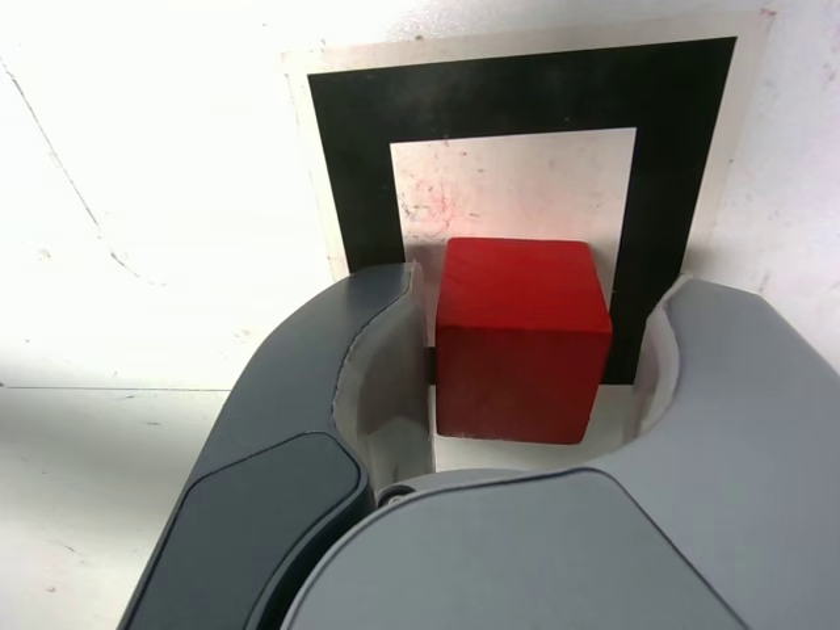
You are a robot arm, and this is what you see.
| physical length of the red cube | 5.4 cm |
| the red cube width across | 3.8 cm |
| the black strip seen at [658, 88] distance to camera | 11.8 cm |
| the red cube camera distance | 11.4 cm |
